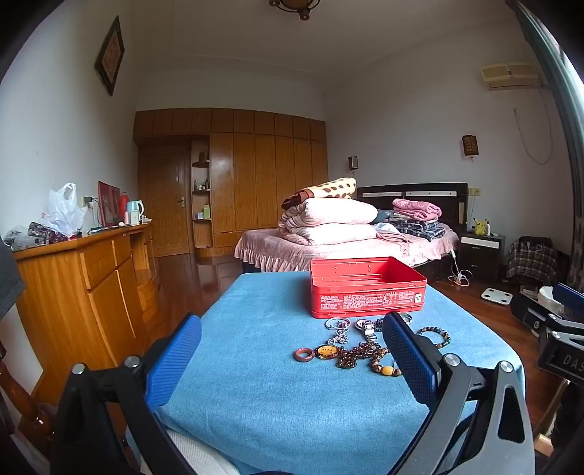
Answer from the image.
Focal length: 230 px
How far off is the surface at x=423, y=206 from whoever took this picture? (Unit: m) A rough figure will do. Format: JSON
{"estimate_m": 1.8}

The surface at x=283, y=71 is how far from the camera? (Unit: m) A rough figure will do. Format: JSON
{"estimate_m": 3.2}

Which has the lower depth value, the surface at x=233, y=179 or the surface at x=427, y=354? Format: JSON
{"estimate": "surface at x=427, y=354"}

